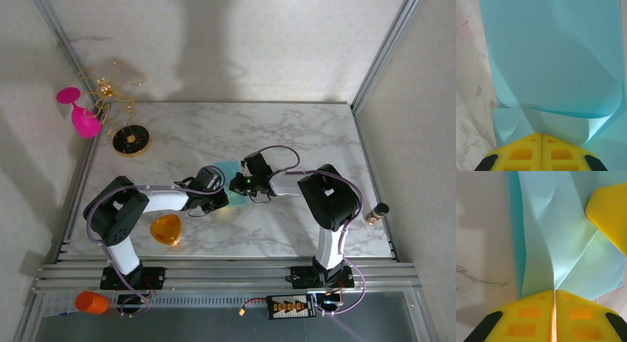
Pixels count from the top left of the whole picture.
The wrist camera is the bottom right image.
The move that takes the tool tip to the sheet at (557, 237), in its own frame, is 0.1 in right, 1.6 in up and 0.3 in forward.
